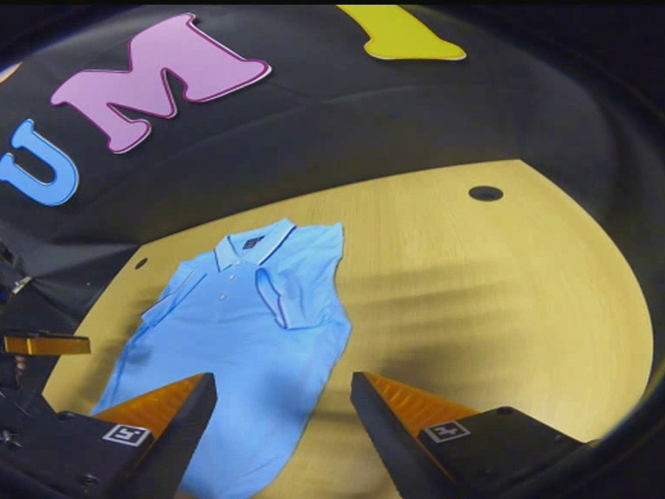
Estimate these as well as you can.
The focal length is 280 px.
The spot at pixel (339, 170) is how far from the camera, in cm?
About 54.7cm.
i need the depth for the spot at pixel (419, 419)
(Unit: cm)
About 8.5cm.
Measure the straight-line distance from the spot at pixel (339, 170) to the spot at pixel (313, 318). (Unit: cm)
About 36.5cm.
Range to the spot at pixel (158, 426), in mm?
About 65mm.
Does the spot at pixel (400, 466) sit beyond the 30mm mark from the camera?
Yep.
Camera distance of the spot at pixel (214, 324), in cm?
About 36.1cm.
